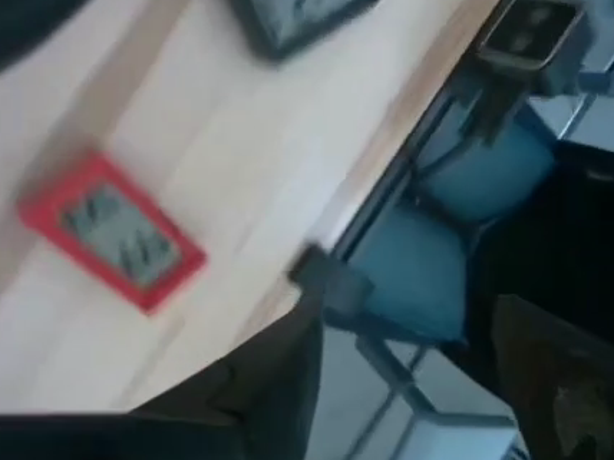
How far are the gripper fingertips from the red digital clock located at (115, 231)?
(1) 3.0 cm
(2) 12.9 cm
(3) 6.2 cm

2

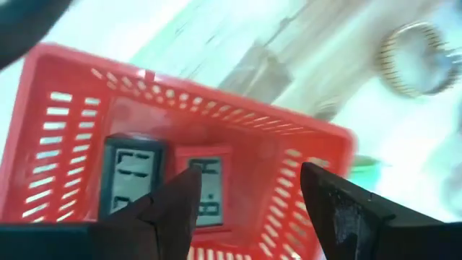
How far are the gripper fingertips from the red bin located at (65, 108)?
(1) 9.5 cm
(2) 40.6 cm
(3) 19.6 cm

1

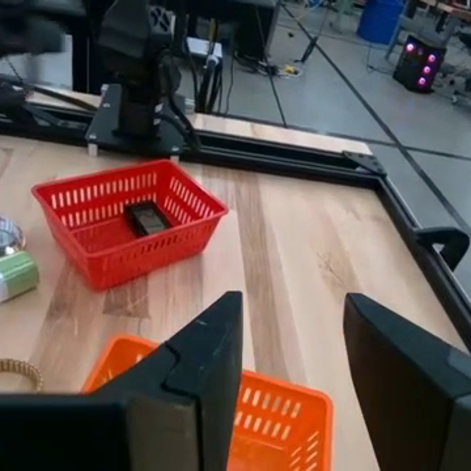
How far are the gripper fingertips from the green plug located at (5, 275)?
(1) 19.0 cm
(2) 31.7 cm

2

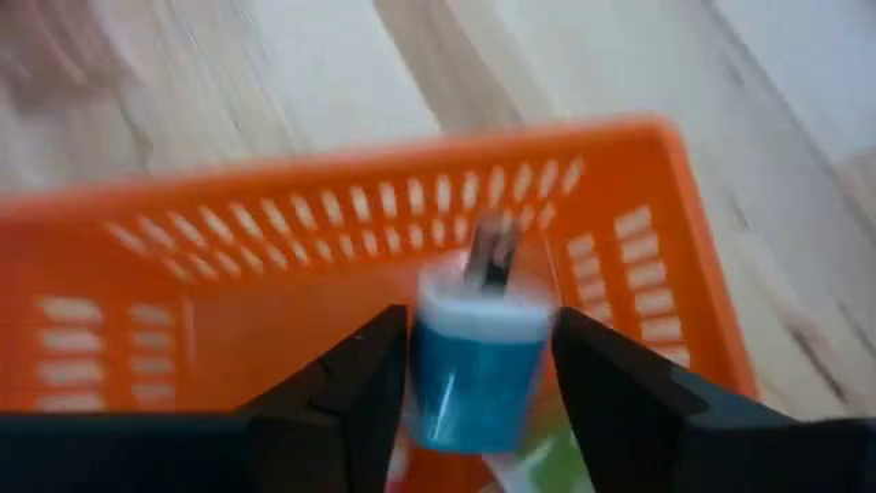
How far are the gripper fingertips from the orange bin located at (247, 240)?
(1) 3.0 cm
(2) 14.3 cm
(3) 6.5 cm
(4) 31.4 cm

3

